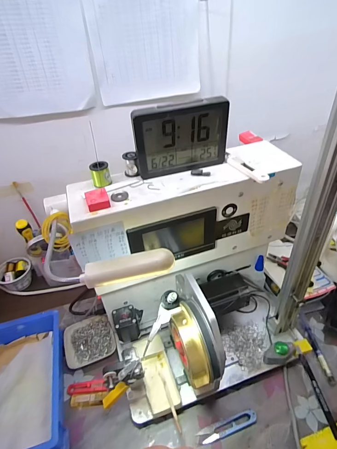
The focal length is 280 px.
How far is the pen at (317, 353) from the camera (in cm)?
55.3
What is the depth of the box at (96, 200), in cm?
38.9
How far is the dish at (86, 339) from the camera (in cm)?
59.3
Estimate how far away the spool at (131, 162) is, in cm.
43.5
